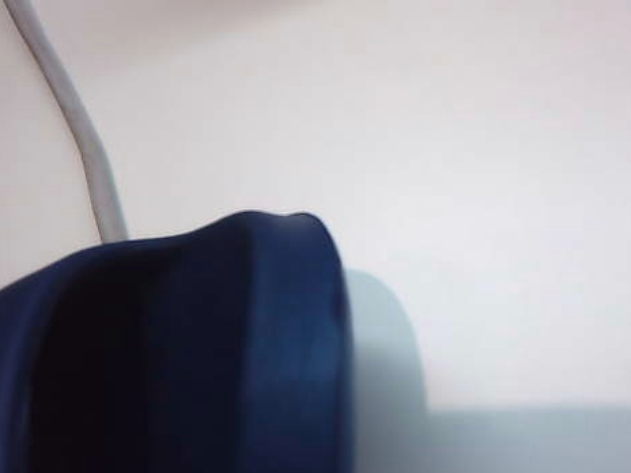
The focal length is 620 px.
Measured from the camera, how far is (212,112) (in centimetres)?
22.7

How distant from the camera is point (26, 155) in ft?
0.860

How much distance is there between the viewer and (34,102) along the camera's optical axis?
28.2 centimetres

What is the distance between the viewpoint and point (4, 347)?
115mm

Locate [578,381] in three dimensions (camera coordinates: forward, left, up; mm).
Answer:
(127, -56, -31)

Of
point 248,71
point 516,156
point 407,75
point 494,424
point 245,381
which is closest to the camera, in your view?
point 245,381

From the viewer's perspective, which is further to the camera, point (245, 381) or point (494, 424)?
point (494, 424)

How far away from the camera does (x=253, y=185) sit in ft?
0.651

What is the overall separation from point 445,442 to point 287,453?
62 millimetres

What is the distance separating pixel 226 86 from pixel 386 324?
12.0 centimetres

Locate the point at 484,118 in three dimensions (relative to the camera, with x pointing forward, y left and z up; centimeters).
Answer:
(17.4, -4.8, 3.3)

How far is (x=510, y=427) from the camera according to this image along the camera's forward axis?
0.420 feet

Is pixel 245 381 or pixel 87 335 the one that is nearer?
pixel 245 381

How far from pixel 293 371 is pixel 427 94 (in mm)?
125

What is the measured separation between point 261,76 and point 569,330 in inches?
5.60

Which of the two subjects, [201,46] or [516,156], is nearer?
[516,156]

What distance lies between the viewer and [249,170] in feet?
0.667

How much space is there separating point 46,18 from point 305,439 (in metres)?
0.303

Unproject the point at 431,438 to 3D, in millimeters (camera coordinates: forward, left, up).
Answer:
(134, -26, -44)

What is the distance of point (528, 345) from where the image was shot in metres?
0.136

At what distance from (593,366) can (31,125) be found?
0.794 feet

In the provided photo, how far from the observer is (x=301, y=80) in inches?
8.49

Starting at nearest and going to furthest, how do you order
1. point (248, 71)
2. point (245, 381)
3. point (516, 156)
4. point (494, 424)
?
1. point (245, 381)
2. point (494, 424)
3. point (516, 156)
4. point (248, 71)
